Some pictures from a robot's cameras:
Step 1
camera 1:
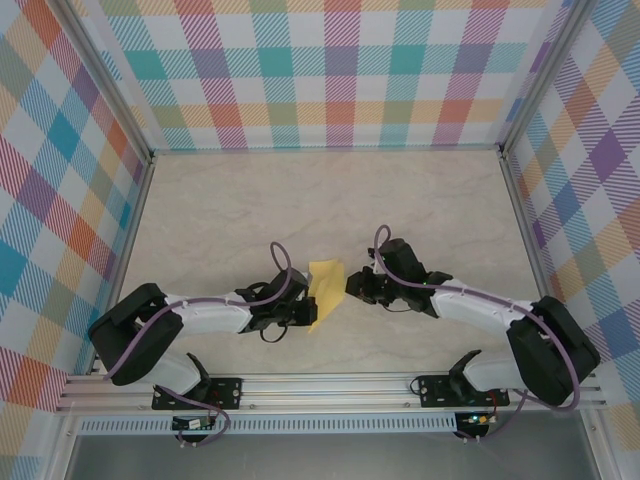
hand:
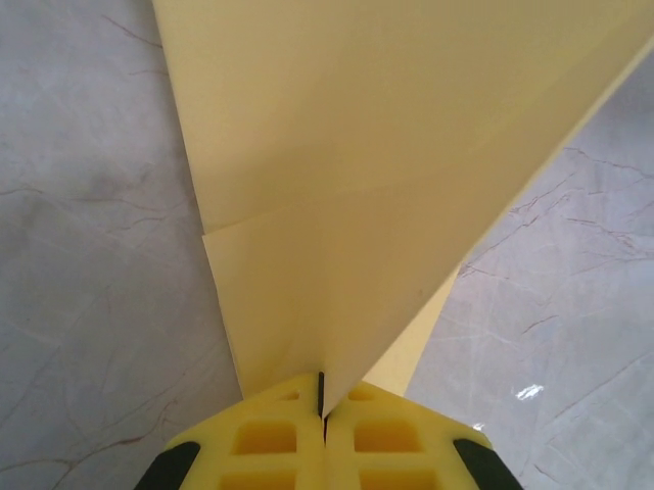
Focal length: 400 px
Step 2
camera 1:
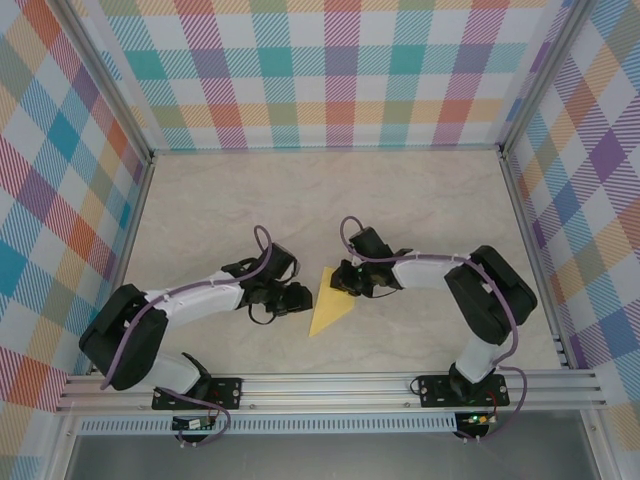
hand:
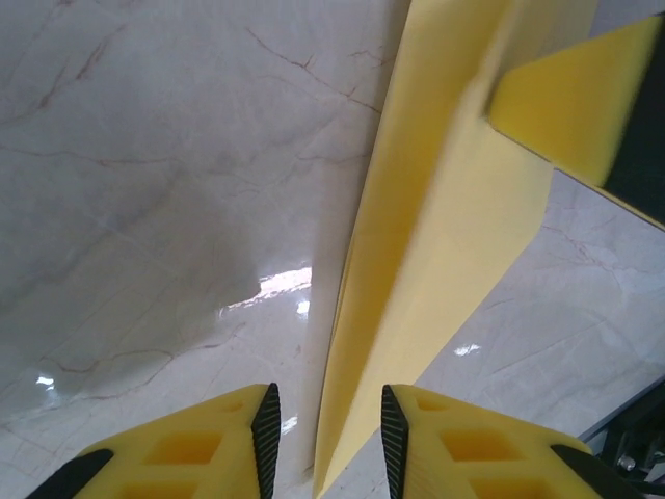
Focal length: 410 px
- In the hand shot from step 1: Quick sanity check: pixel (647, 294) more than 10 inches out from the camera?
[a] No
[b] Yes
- a
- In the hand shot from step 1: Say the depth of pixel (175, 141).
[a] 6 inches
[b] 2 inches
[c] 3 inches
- c
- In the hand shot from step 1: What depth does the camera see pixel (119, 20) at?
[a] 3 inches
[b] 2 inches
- a
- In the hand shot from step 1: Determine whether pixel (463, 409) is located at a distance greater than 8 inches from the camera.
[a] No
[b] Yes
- a
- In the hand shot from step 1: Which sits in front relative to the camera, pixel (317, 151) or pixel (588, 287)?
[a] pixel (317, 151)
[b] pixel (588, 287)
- a
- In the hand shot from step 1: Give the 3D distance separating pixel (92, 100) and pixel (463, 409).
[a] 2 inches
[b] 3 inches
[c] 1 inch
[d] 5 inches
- d
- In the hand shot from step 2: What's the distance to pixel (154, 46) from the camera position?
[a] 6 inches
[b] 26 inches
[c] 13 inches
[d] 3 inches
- d
